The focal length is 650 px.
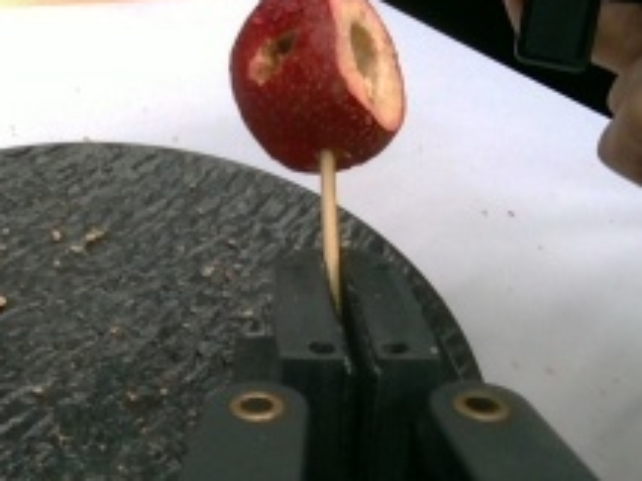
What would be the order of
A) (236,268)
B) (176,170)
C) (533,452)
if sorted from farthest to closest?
(176,170)
(236,268)
(533,452)

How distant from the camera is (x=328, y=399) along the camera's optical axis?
3.08 inches

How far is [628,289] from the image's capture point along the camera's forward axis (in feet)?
0.985

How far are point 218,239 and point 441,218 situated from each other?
0.120 metres

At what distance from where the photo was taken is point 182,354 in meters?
0.195

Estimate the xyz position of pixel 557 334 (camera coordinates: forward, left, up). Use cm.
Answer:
(26.2, -9.3, -3.7)

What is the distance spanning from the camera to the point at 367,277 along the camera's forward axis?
9.8cm

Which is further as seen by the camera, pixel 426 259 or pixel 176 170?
pixel 426 259

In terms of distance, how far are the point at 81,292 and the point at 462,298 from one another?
0.149 meters

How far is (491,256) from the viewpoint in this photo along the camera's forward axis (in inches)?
11.64

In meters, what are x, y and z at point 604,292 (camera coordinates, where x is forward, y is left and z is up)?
(0.294, -0.124, -0.023)

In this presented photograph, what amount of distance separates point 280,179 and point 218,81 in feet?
0.466

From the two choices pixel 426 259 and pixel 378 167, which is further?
pixel 378 167

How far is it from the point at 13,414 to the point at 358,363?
0.393 feet

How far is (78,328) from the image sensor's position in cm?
19.2

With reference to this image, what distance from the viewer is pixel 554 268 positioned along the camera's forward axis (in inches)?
11.81

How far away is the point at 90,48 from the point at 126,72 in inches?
1.40

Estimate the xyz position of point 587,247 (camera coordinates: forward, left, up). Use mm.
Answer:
(321, -127, -4)

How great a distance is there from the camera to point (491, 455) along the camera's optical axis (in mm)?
64

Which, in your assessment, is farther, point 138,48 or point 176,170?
point 138,48

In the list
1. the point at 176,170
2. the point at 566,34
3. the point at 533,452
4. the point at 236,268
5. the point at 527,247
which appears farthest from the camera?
the point at 527,247

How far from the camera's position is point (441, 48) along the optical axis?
51.6 cm

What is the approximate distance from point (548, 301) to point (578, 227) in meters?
0.074
